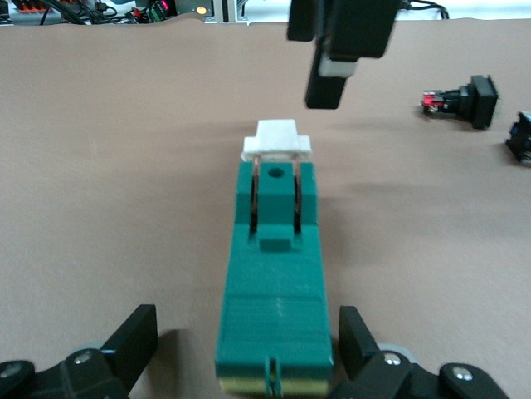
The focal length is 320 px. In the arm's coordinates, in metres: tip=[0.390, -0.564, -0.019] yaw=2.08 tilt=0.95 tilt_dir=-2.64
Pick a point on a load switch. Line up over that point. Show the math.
Load switch: pixel (275, 275)
Spot straight below the gripper: (247, 324)
Error right in the picture ≈ 0.014 m
Error up in the picture ≈ 0.002 m
Picture right, in the arm's axes = (cos(yaw), sin(yaw)) = (cos(2.08), sin(2.08)) = (-0.487, 0.873)
Picture up, in the arm's axes = (-sin(yaw), cos(yaw)) = (-0.873, -0.487)
Move = error right × picture right + error up × picture up = 0.014 × (-0.487, 0.873) + 0.002 × (-0.873, -0.487) = (-0.009, 0.011) m
Goal = tip + move = (0.390, -0.564) + (-0.009, 0.011) = (0.381, -0.553) m
Length of the move = √((-0.009)² + 0.011²) = 0.014 m
Lined up to begin with (within 0.02 m)? 0.014 < 0.02, so yes
